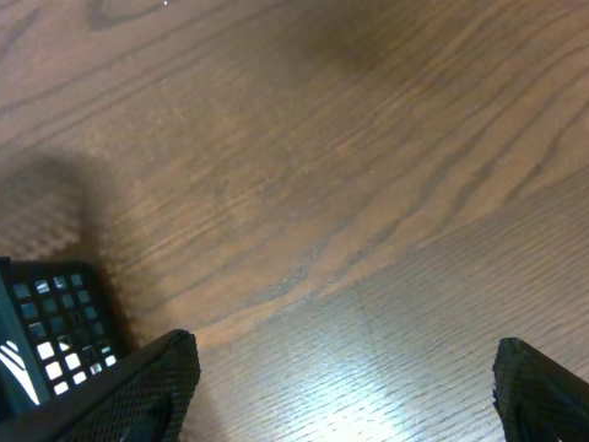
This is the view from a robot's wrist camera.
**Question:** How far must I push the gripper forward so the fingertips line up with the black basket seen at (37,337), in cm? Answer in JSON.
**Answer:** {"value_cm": 9.9}

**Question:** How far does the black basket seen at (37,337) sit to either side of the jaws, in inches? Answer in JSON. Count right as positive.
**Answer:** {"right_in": -6.7}

